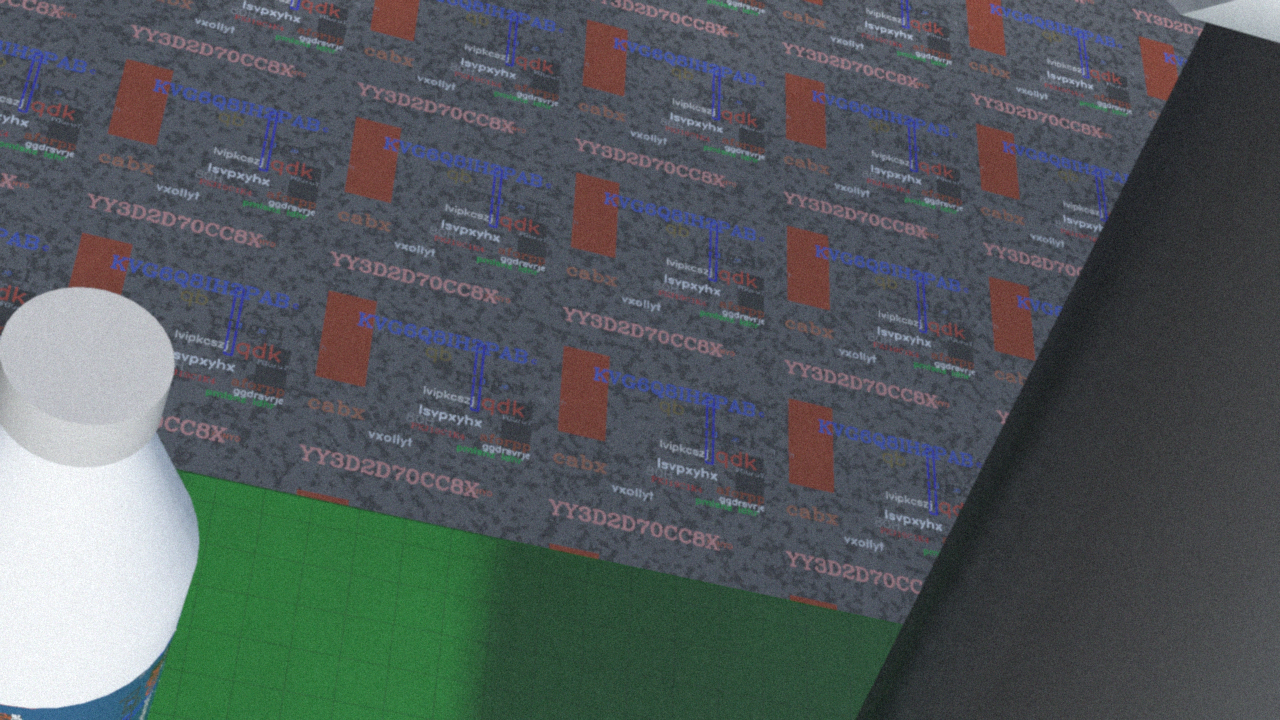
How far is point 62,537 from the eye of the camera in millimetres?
414

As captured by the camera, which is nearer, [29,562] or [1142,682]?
[1142,682]

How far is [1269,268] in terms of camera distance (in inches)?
10.58

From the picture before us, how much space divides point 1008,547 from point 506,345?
1.364 m

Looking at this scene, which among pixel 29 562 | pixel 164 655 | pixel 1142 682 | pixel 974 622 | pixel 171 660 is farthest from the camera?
pixel 171 660

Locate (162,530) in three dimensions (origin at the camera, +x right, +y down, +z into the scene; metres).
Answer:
(-0.090, 0.032, 0.431)

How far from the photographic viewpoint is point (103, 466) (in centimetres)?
40.9

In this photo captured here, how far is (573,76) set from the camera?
1.859 meters

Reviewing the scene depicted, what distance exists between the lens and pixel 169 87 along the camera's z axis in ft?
5.621

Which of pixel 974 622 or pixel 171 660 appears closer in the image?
pixel 974 622

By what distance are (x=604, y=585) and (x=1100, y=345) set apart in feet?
1.166

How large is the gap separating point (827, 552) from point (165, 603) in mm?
1230

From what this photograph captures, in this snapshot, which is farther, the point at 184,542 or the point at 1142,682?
the point at 184,542

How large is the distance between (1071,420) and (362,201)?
56.53 inches

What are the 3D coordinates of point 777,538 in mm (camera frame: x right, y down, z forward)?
(98, 127, 1638)

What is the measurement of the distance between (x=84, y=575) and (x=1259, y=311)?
0.234 metres

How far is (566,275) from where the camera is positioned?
67.95 inches

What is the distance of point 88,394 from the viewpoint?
39.7cm

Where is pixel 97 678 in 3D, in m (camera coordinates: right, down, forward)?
(-0.104, 0.061, 0.439)

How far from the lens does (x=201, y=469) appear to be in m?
1.519

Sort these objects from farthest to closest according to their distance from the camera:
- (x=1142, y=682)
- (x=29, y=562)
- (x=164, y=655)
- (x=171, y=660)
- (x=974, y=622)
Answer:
(x=171, y=660)
(x=164, y=655)
(x=29, y=562)
(x=974, y=622)
(x=1142, y=682)

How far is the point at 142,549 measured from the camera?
1.400 feet

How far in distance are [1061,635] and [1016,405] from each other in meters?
0.040
